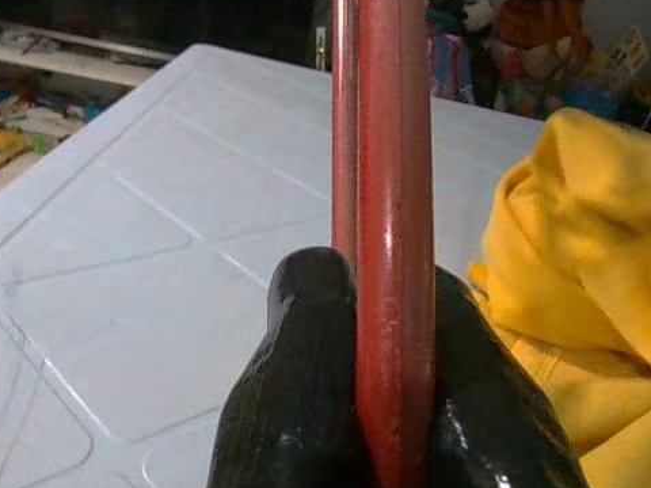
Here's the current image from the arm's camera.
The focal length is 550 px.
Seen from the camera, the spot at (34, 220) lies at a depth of 12.3 inches.
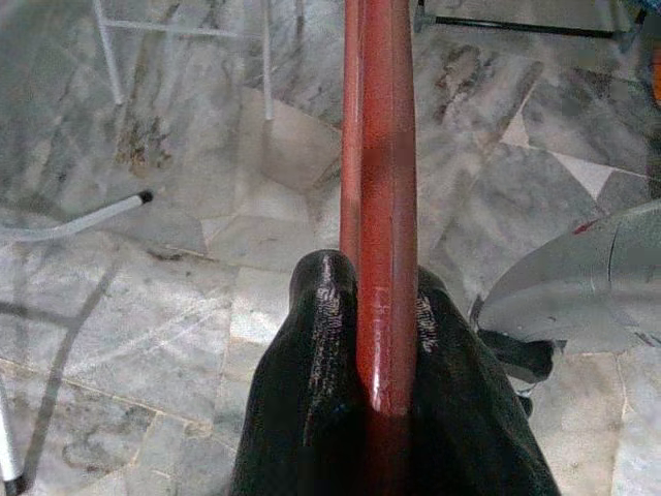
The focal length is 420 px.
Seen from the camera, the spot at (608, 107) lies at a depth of 41.8 inches.
